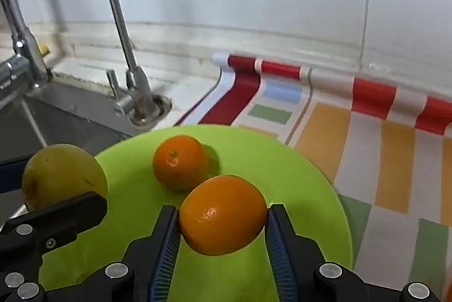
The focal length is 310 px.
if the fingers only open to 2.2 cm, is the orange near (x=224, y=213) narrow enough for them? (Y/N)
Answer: N.
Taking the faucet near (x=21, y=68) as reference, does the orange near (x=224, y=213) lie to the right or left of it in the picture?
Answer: right
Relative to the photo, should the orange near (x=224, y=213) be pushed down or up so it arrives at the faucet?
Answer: up
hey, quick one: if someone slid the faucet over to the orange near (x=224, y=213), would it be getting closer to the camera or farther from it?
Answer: closer
